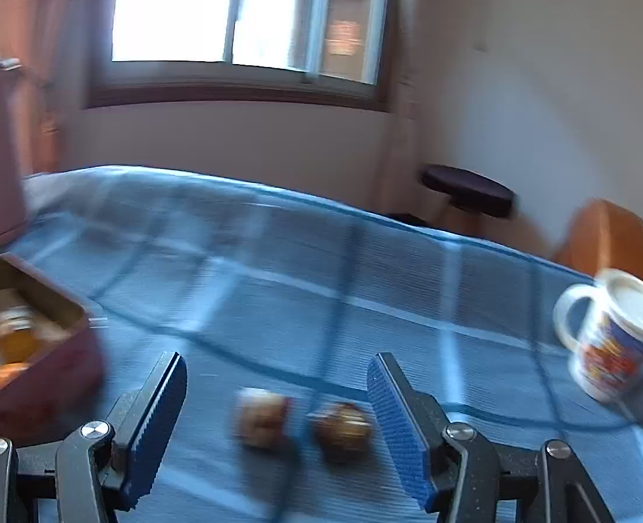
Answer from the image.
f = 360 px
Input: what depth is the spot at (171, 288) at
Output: around 30.2 centimeters
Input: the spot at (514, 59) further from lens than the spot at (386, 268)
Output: yes
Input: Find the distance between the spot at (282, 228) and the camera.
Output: around 37.0 centimeters
